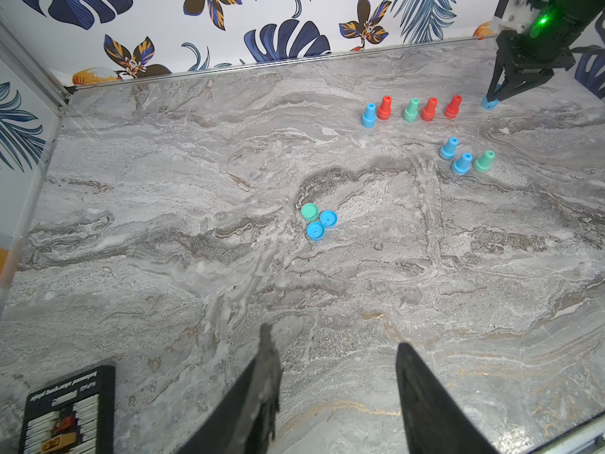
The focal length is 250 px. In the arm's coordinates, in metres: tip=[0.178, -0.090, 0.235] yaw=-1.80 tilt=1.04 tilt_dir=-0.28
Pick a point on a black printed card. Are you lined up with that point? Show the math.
Black printed card: pixel (67, 408)
Where the gripper would land if lowered straight down: (323, 378)
Error right in the picture ≈ -0.248 m
Error up in the picture ≈ -0.024 m
Picture right, in the arm's axes = (cos(yaw), sin(yaw)) = (cos(-1.80), sin(-1.80)) = (-0.227, -0.974)
Picture up, in the arm's axes = (-sin(yaw), cos(yaw)) = (0.974, -0.227)
Move = error right × picture right + error up × picture up = -0.248 × (-0.227, -0.974) + (-0.024) × (0.974, -0.227) = (0.033, 0.247) m
Target = tip + move = (0.178, -0.090) + (0.033, 0.247) = (0.211, 0.157) m
Distance to move = √(0.033² + 0.247²) = 0.249 m
Lined up (within 0.02 m)? 0.249 ≥ 0.02, so no
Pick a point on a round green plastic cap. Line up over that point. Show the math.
Round green plastic cap: pixel (309, 211)
Where the gripper would land if lowered straight down: (323, 378)
Error right in the picture ≈ -0.026 m
Error up in the picture ≈ 0.205 m
Picture right, in the arm's axes = (cos(yaw), sin(yaw)) = (cos(-1.80), sin(-1.80)) = (-0.227, -0.974)
Picture up, in the arm's axes = (-sin(yaw), cos(yaw)) = (0.974, -0.227)
Move = error right × picture right + error up × picture up = -0.026 × (-0.227, -0.974) + 0.205 × (0.974, -0.227) = (0.206, -0.021) m
Target = tip + move = (0.178, -0.090) + (0.206, -0.021) = (0.384, -0.111) m
Distance to move = √(0.206² + (-0.021)²) = 0.207 m
Already lined up (within 0.02 m)? 0.207 ≥ 0.02, so no
